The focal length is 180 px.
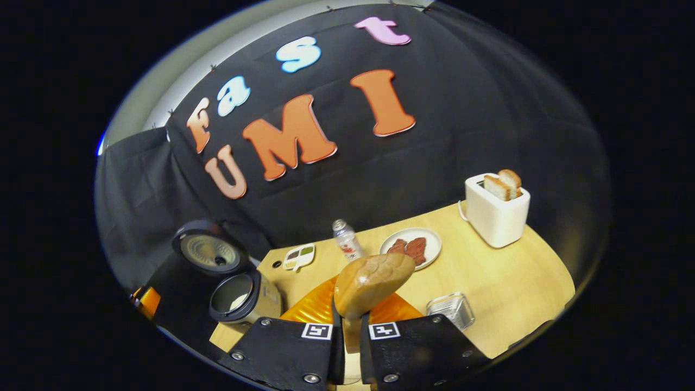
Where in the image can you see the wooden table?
(505, 283)

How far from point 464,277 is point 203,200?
4.539 ft

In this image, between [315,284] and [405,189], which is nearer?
[315,284]

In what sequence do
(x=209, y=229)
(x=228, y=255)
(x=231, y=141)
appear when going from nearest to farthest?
(x=209, y=229), (x=228, y=255), (x=231, y=141)

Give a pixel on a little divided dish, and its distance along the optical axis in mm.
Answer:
(299,256), 710 mm

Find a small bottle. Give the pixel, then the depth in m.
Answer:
(346,239), 0.496 m

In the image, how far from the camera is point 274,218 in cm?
83.6

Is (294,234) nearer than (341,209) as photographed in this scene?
No

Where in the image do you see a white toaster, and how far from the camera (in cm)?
(497, 212), 30.7 cm

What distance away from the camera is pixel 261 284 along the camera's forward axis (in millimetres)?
388

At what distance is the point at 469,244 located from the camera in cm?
42.0

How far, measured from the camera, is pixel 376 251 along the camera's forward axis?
59.0cm

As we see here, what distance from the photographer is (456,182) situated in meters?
0.627

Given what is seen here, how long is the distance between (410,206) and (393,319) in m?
0.674

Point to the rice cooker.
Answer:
(244, 298)

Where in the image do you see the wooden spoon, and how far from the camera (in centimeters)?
[371,283], 7.5 centimeters

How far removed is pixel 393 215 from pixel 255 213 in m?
0.709

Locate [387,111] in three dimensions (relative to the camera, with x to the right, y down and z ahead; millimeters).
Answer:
(141, -360, 545)

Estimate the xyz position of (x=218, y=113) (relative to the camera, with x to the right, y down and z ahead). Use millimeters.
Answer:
(-666, -492, 586)

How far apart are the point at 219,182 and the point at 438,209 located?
1.128 metres

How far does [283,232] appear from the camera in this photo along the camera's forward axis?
0.873 meters

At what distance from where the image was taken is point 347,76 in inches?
19.42

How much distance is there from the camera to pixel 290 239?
0.889 meters
